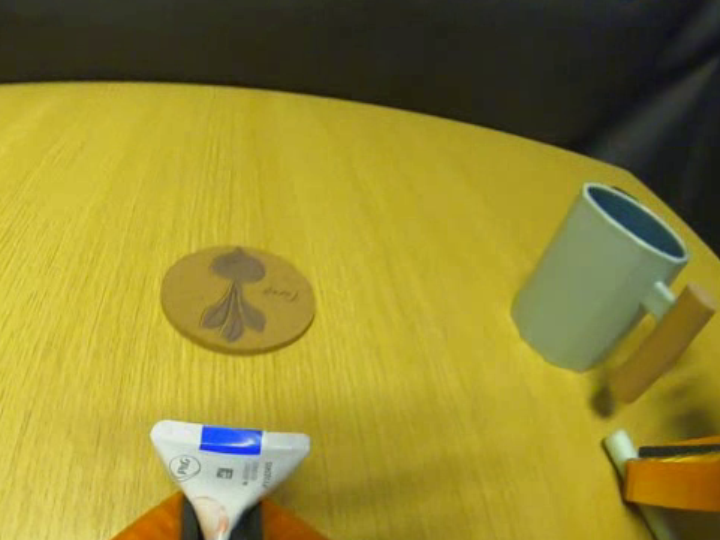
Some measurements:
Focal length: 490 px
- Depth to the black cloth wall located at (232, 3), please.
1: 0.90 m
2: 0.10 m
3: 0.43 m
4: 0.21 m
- 3
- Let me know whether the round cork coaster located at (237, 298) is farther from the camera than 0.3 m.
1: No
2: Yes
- 1
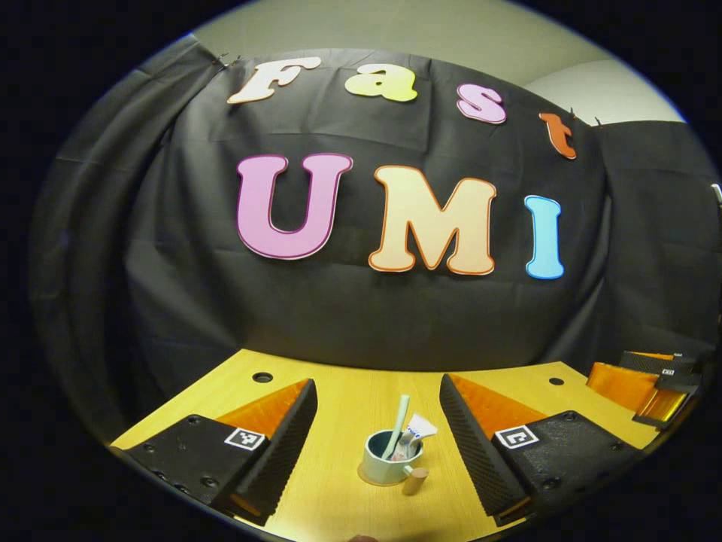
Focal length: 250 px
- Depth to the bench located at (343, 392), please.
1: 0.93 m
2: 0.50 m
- 2
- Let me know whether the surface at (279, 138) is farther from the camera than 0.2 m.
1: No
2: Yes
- 2
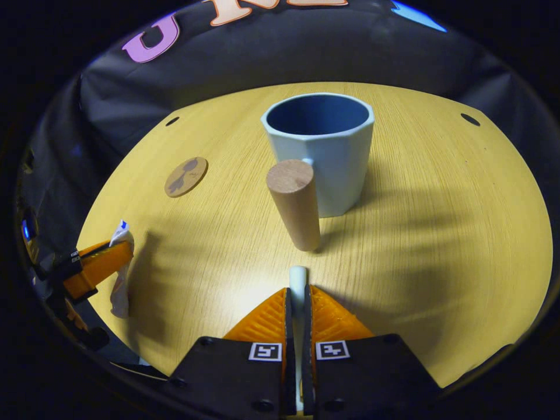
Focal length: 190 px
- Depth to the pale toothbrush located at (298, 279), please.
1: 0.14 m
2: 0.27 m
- 1
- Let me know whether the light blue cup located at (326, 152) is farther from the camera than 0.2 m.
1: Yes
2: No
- 2
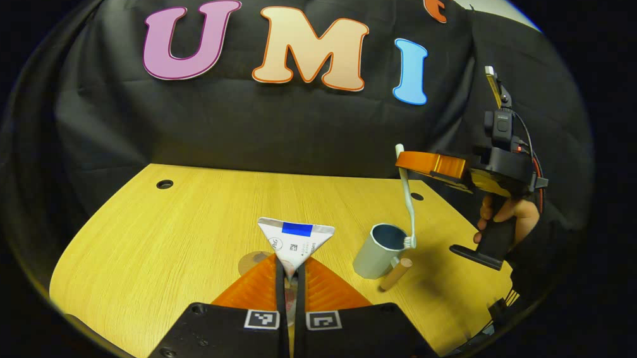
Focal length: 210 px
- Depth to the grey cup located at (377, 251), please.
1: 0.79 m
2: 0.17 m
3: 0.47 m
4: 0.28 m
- 4
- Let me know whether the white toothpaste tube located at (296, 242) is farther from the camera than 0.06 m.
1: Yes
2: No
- 1
